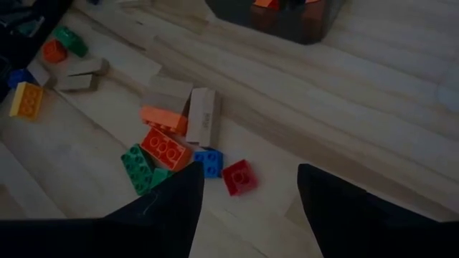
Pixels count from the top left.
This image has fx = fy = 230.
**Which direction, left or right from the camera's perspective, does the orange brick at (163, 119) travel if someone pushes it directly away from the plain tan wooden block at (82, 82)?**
right

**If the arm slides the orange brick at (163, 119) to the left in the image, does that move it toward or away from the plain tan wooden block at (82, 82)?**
toward

